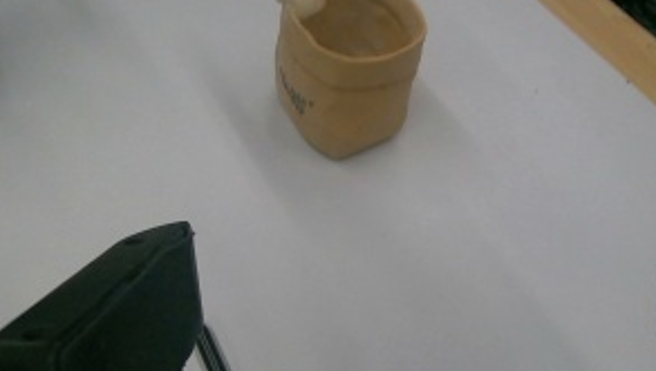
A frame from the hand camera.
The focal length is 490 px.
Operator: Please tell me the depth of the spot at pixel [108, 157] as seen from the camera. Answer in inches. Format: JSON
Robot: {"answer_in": 11.2}
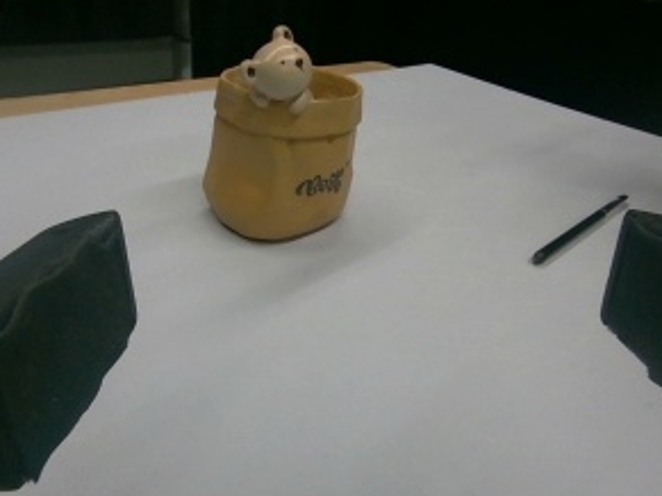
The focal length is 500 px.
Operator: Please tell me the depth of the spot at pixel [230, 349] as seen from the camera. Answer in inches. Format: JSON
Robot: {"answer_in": 7.9}
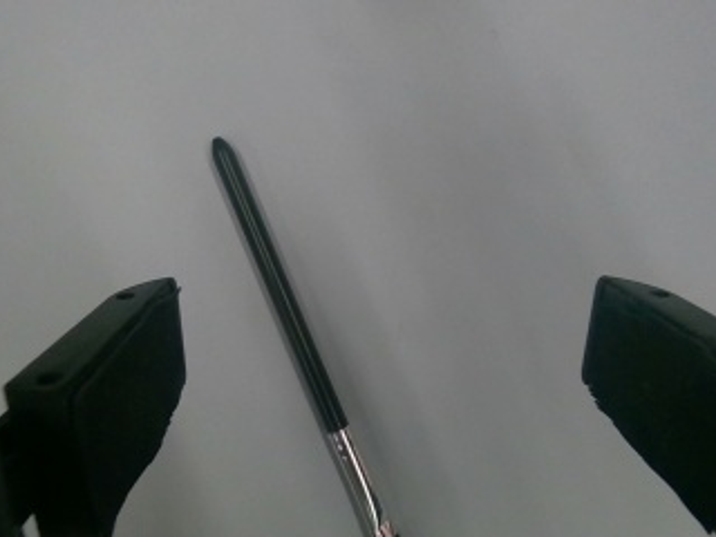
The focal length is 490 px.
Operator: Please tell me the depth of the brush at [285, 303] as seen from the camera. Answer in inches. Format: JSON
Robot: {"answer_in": 6.4}
